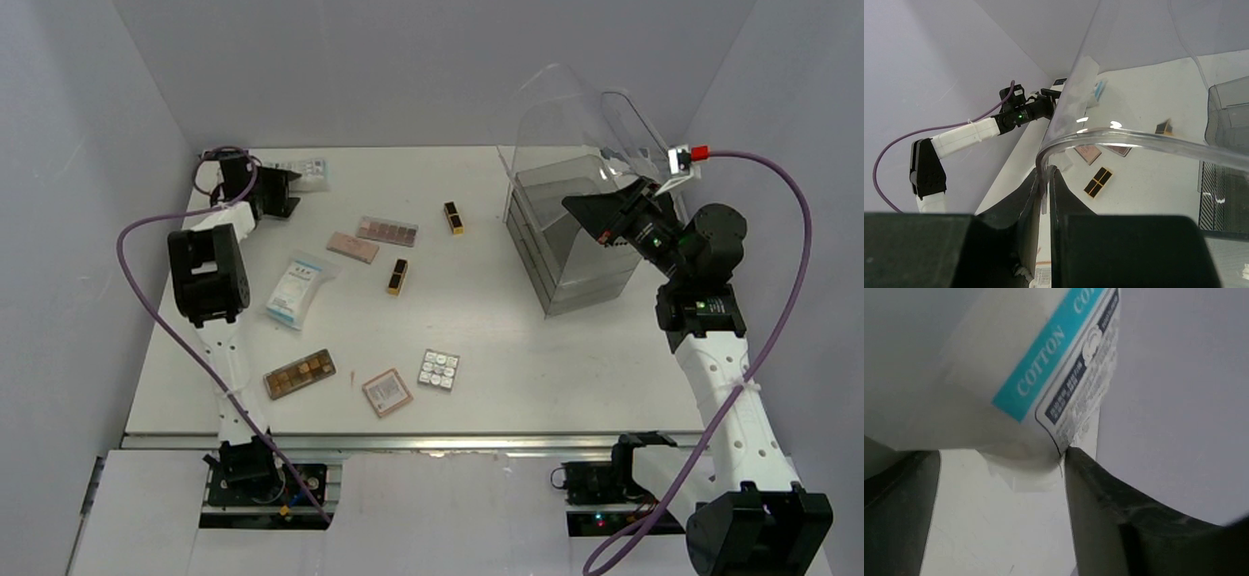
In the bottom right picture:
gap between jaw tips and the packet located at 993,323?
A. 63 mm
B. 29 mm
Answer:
A.
